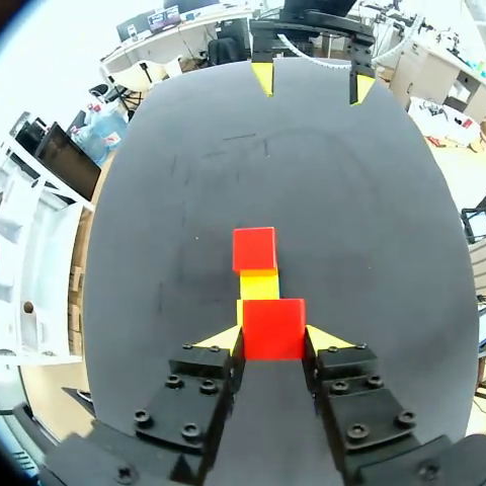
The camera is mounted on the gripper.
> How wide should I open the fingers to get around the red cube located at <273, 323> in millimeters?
~31mm
